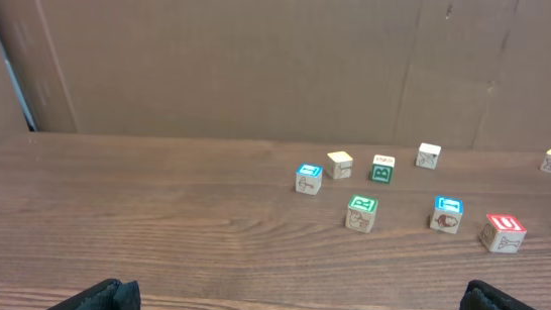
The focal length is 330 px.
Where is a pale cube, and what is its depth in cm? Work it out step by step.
Location: (503, 232)
Endpoints: (495, 252), (510, 215)
Size in the image = sqrt((510 - 495)^2 + (252 - 215)^2) = 40 px
True size ≈ 4.5 cm
Depth = focal length * true size / size in the image = 330 * 4.5 / 40 = 37.1 cm
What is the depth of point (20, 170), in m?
0.51
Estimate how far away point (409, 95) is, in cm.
57.4
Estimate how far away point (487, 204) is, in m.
0.44
